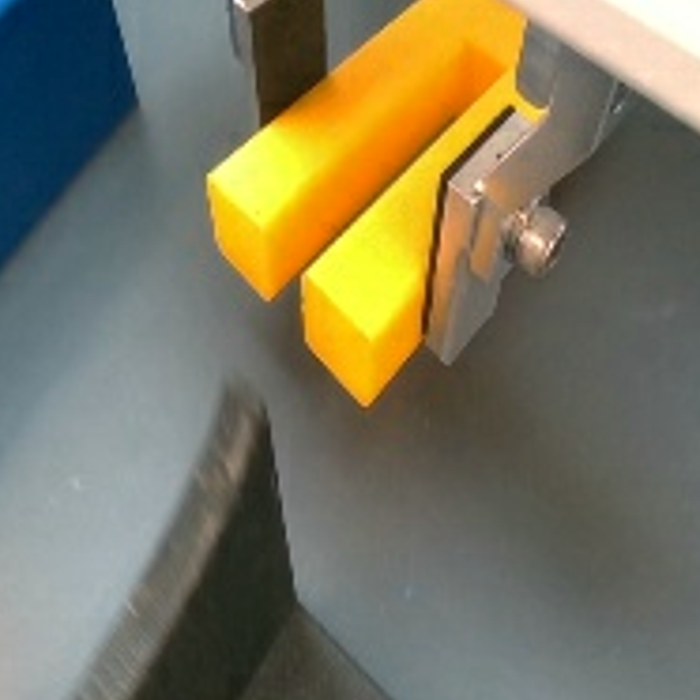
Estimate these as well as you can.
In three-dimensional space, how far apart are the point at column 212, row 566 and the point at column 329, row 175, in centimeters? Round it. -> 8 cm
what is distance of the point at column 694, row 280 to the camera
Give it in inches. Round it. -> 7 in
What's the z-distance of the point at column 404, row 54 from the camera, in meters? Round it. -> 0.16 m
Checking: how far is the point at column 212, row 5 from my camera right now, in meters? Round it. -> 0.23 m
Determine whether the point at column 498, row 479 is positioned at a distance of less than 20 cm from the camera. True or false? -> true
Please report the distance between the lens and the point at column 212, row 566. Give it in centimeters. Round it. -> 8 cm
